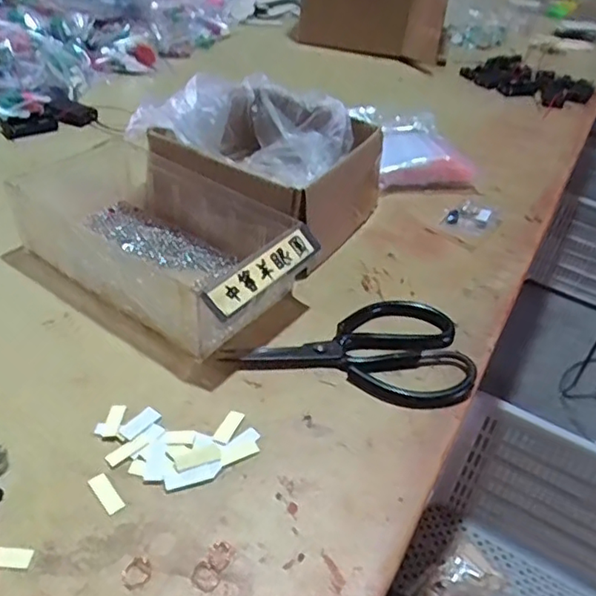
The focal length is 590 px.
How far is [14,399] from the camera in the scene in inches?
15.67

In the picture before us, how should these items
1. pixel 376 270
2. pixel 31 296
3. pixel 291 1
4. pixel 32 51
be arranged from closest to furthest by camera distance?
1. pixel 31 296
2. pixel 376 270
3. pixel 32 51
4. pixel 291 1

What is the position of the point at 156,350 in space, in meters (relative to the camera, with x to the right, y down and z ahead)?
(-0.107, 0.039, 0.447)

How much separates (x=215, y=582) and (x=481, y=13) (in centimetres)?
125.8

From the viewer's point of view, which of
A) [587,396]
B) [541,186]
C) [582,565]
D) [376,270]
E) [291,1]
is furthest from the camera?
[587,396]

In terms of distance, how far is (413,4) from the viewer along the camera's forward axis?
96.4cm

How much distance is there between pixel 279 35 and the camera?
1.10 m

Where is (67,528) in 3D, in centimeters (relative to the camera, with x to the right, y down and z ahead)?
(-13.0, 12.9, 33.3)

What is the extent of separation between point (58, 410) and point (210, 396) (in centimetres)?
10.0

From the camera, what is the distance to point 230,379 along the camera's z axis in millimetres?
428

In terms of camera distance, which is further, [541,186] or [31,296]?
[541,186]

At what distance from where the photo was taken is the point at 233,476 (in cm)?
36.5

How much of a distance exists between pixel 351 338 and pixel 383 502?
0.443ft

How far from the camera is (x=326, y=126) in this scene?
0.61 metres

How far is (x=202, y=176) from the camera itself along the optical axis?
51.4cm

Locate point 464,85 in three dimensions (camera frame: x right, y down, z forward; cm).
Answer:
(27.4, -34.9, 97.3)

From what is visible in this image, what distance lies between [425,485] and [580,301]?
64.61 inches

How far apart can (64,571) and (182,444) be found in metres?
0.10

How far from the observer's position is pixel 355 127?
611 mm

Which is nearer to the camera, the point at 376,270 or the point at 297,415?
the point at 297,415

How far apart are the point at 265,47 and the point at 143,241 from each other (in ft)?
2.34

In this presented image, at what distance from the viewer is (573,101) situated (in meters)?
0.94
